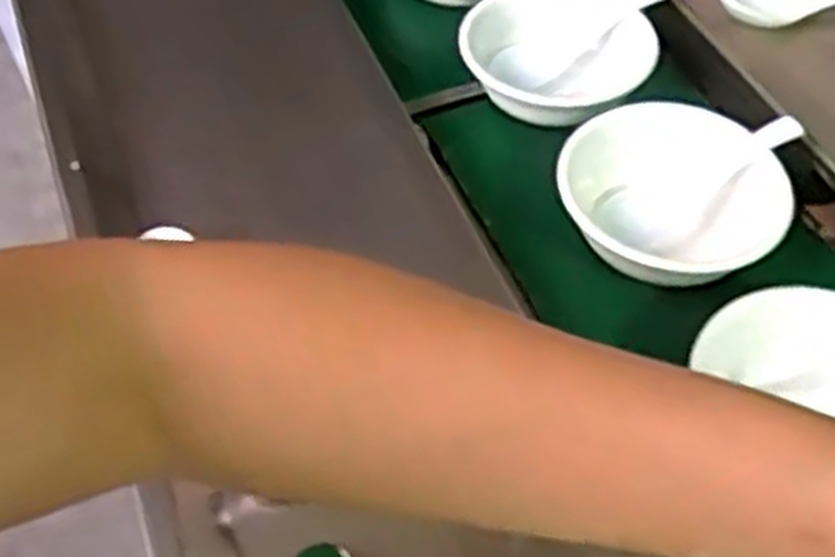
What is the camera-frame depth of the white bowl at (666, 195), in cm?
57.0
